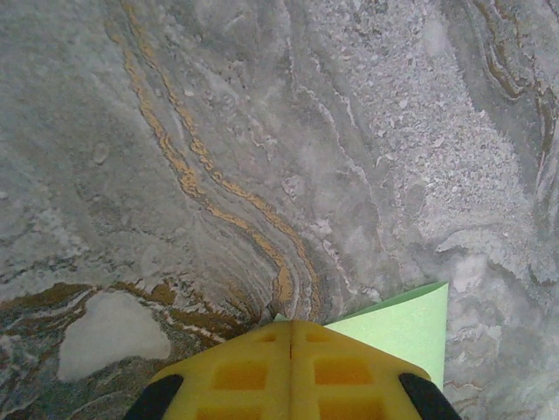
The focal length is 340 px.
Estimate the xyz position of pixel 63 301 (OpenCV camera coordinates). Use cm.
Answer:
(-4.3, 1.8, 6.6)

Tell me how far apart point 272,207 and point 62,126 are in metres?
0.048

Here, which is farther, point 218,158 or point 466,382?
point 466,382

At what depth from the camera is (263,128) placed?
0.084 meters

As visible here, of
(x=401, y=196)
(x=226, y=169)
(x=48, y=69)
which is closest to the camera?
(x=48, y=69)

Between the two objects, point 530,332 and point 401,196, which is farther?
point 530,332

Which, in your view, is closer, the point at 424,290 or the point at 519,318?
the point at 424,290

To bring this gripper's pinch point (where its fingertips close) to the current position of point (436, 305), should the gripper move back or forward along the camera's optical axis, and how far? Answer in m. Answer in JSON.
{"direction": "forward", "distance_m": 0.036}

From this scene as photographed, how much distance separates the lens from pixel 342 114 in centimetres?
9.7

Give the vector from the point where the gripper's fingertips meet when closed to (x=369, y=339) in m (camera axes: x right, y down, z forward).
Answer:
(0.027, 0.007, 0.020)

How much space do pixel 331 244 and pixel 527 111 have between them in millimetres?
122

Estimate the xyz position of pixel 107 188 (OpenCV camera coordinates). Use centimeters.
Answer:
(-3.5, -0.4, 6.8)

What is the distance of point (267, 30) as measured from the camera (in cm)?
8.2

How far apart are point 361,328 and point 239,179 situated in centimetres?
6.4

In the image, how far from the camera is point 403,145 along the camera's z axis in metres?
0.112

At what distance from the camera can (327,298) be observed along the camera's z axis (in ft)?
0.334

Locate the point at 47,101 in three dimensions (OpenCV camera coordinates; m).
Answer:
(-0.042, -0.019, 0.061)

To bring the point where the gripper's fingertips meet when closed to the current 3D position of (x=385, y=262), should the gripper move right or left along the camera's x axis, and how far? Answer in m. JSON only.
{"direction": "right", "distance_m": 0.032}

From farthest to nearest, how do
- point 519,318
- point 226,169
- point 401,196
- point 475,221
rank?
point 519,318 > point 475,221 > point 401,196 > point 226,169

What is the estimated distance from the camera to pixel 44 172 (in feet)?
0.203

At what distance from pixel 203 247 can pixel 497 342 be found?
0.157 metres

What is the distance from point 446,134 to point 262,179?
7.7cm

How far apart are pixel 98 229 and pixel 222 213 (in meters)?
0.026

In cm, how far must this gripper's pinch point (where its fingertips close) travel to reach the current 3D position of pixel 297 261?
2.1

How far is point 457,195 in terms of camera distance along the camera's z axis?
131 millimetres

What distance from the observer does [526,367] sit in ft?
0.606

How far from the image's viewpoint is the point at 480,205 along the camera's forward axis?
0.462 ft
